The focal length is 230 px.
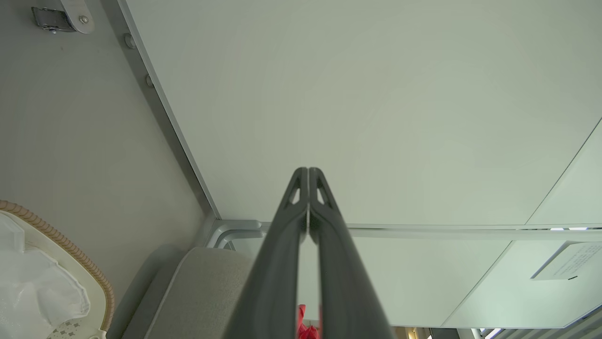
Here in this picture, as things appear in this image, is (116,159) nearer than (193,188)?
Yes

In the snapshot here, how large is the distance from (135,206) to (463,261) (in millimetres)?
1173

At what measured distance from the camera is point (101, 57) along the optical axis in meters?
0.498

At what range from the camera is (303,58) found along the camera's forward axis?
1.692 feet

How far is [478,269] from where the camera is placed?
0.920m

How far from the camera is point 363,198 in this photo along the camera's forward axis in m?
0.769

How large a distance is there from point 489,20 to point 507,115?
0.762 feet

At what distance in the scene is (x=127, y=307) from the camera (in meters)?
0.552

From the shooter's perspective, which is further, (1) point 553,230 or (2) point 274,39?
(1) point 553,230

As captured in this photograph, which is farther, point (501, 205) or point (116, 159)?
point (501, 205)

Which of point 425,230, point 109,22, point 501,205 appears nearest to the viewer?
point 109,22

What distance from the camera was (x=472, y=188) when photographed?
0.678 meters

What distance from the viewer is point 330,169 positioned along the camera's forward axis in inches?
27.59

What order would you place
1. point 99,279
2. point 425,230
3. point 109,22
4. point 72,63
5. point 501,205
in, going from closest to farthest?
1. point 99,279
2. point 72,63
3. point 109,22
4. point 501,205
5. point 425,230

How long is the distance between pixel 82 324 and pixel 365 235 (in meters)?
0.815

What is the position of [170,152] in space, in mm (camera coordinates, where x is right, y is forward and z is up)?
(-427, 738, 26)

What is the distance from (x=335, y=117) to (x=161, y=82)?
1.508 ft

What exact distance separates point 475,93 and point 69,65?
86.7cm

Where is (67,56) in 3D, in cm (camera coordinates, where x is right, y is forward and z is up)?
(-46.8, 42.5, 20.7)

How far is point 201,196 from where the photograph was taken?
0.916 metres

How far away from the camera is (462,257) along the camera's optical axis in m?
0.881

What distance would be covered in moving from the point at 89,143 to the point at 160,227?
1.047ft

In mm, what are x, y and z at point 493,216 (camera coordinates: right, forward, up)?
(640, 743, -186)
